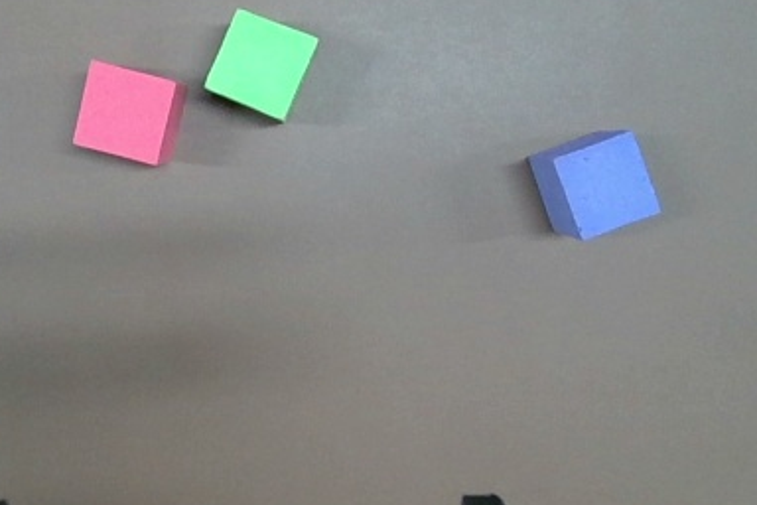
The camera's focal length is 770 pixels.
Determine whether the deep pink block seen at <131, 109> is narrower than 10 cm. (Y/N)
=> Y
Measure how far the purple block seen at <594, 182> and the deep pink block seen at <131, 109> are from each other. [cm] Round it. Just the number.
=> 32
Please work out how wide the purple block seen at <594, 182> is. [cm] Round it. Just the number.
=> 7
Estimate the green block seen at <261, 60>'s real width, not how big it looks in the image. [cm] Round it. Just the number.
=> 6
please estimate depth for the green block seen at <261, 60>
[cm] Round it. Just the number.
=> 52
